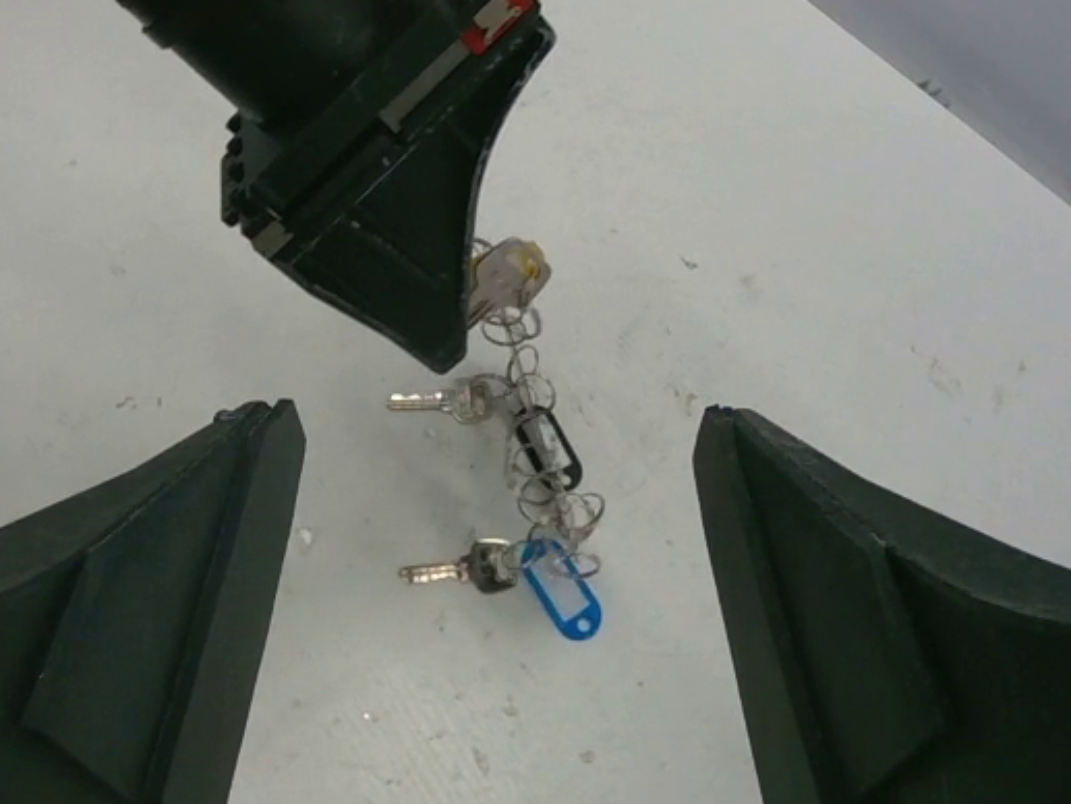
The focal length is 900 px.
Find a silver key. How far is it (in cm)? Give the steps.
Pixel: (467, 403)
Endpoints: (388, 402), (494, 402)
Size in pixels = 494 − 388 = 106 px
True size ≈ 5.4 cm
Depth = focal length × true size ÷ size in pixels = 900 × 5.4 ÷ 106 = 45.8 cm
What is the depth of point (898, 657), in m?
0.077
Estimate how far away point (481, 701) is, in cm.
38.1
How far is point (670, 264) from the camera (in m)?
0.542
